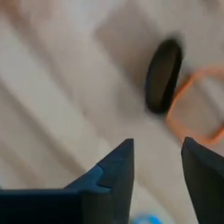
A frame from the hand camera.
The spot at column 138, row 130 has a depth from the camera of 170 mm.
As for the spot at column 49, row 151 and the spot at column 69, row 43, the farther away is the spot at column 49, row 151.
Between the spot at column 187, row 83 and the spot at column 62, row 82, the one that comes first in depth is the spot at column 187, row 83.
